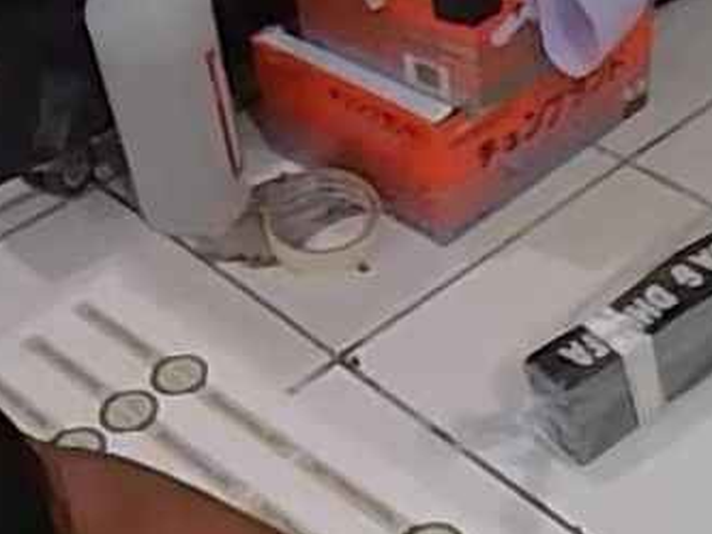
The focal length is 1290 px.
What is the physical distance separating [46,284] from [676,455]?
1.610ft

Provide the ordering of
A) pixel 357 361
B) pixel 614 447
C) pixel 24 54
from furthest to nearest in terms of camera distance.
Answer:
pixel 24 54 > pixel 357 361 > pixel 614 447

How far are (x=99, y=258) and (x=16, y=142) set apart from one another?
104 mm

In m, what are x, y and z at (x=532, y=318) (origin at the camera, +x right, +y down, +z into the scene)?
(0.118, 0.034, 0.851)

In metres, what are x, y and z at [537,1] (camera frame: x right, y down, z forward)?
(0.120, -0.176, 0.853)

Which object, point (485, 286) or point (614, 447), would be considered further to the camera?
point (485, 286)

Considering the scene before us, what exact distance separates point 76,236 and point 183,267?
0.104 metres

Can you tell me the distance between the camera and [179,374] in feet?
2.909

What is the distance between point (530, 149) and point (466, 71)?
0.308 feet

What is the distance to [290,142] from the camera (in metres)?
1.016

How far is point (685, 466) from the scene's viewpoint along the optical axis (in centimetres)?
76.9

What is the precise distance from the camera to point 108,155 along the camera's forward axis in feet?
3.493

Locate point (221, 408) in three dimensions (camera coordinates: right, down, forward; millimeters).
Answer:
(-88, 94, 858)

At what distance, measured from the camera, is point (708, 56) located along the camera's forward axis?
1094 mm

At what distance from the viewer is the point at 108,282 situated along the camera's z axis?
0.971 m

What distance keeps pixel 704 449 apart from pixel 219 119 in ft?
1.376

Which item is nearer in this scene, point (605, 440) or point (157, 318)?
point (605, 440)

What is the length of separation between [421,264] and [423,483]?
20.4 centimetres

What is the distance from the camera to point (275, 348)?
0.896m

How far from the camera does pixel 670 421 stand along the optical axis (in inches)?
31.41

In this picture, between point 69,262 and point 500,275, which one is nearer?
point 500,275

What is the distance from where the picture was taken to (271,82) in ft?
3.276

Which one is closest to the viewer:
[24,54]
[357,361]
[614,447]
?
[614,447]
